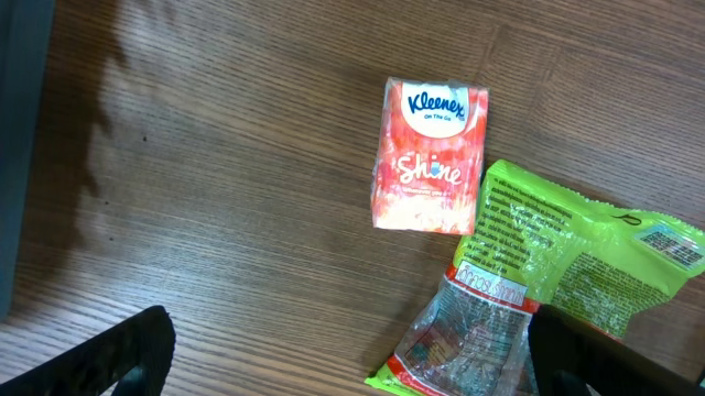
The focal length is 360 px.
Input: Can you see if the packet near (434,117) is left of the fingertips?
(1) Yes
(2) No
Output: 2
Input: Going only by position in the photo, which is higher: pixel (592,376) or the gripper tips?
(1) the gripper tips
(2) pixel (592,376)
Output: 1
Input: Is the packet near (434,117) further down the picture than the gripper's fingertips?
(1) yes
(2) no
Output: 2
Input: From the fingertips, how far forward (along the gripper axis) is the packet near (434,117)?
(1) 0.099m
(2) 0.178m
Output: 1
